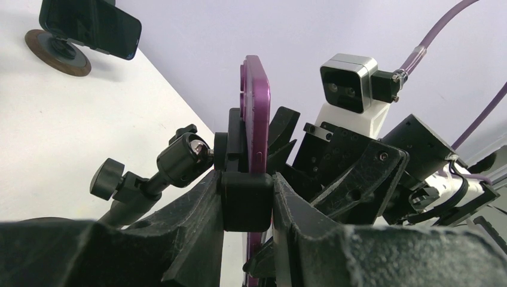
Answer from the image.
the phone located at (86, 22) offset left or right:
left by 0.25 metres
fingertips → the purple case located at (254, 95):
0.06 metres
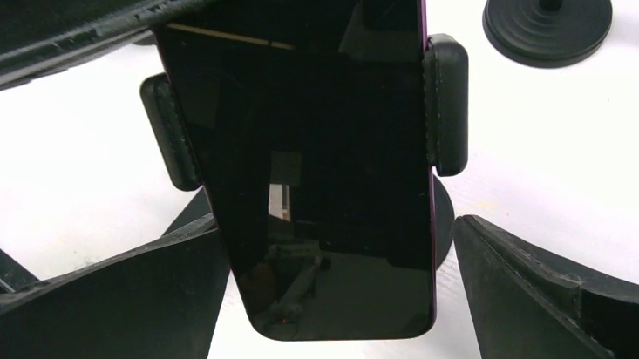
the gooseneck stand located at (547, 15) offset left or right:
right by 0.18 metres
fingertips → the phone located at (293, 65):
0.07 metres
